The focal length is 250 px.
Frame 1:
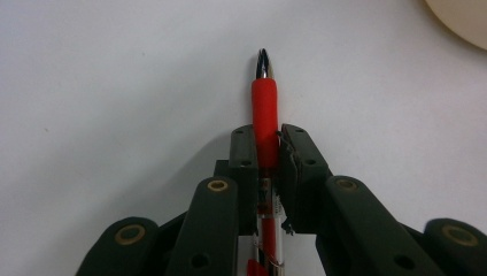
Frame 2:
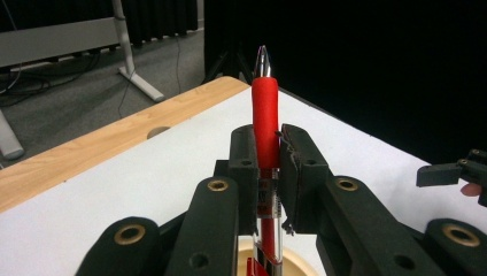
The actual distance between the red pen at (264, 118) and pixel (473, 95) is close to 76.0 cm.
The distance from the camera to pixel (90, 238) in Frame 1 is 10.7 cm.
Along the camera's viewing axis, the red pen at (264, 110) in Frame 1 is 9.3 cm out.
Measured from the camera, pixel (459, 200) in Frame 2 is 34.9 cm away.
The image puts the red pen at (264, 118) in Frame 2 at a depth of 9.5 cm.
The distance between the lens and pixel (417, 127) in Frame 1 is 11.5 cm.
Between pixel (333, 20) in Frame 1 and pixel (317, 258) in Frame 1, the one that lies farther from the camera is pixel (333, 20) in Frame 1.
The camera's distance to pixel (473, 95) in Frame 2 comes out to 60.6 cm.
